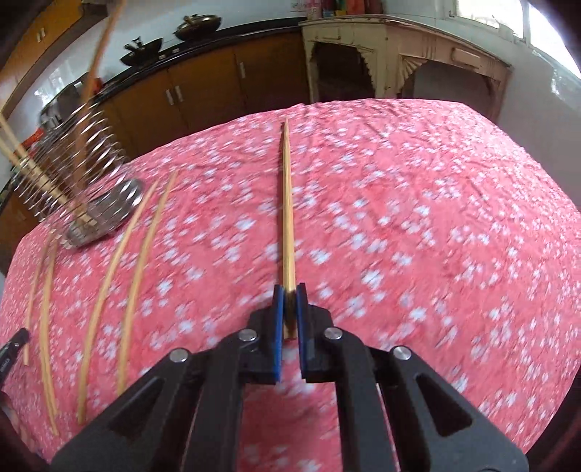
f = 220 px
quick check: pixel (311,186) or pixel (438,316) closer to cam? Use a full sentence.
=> Out of pixel (311,186) and pixel (438,316), closest to the camera is pixel (438,316).
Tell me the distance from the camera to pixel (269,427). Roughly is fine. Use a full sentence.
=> In camera coordinates, pixel (269,427) has a depth of 83 mm.
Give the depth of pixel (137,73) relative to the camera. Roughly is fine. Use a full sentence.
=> In this image, the depth of pixel (137,73) is roughly 788 mm.
